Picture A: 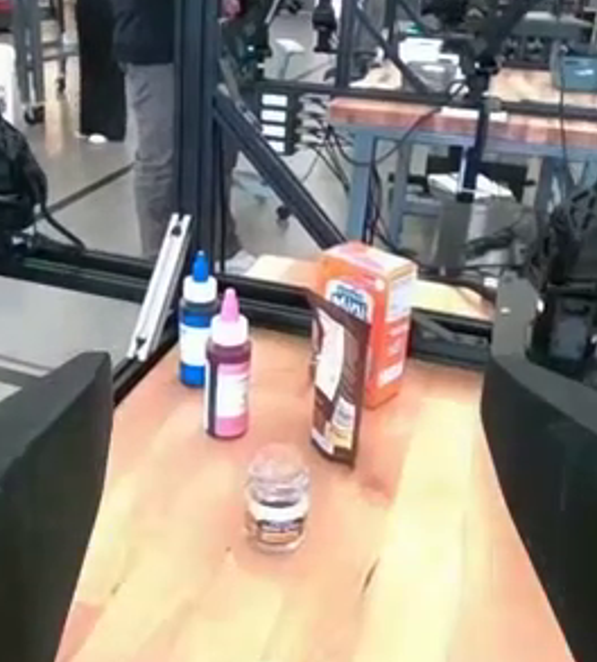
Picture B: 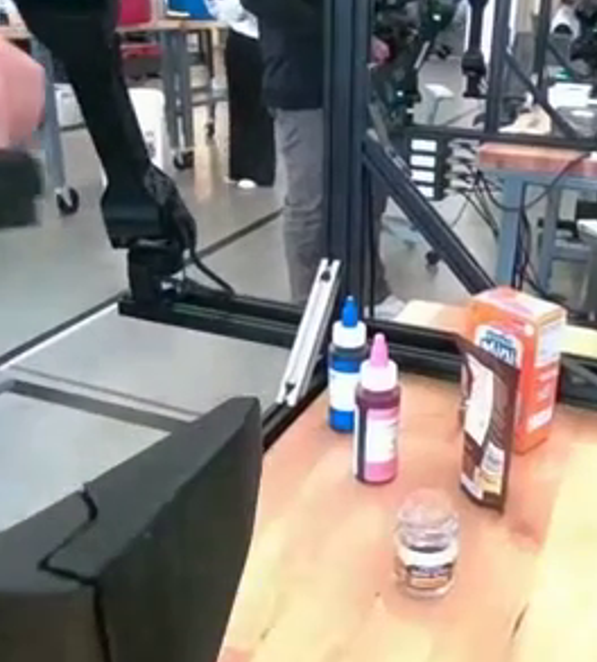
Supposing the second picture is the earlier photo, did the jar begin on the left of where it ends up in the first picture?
No
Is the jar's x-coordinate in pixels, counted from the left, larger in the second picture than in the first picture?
Yes
